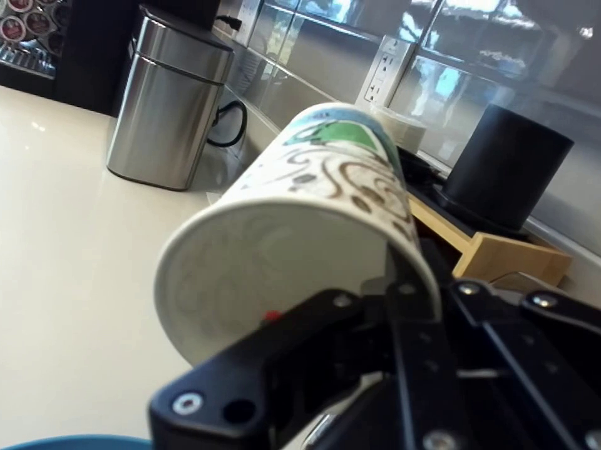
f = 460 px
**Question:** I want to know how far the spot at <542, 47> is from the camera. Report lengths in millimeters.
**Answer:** Approximately 432 mm.

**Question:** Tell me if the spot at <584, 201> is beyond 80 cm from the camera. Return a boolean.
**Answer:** False

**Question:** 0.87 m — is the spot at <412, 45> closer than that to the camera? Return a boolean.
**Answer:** True

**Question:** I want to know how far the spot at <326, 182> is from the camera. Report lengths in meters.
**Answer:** It's about 0.131 m away.

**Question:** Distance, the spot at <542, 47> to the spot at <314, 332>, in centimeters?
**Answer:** They're about 44.5 cm apart.

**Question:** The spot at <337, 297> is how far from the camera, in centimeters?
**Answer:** Close to 12.0 cm.

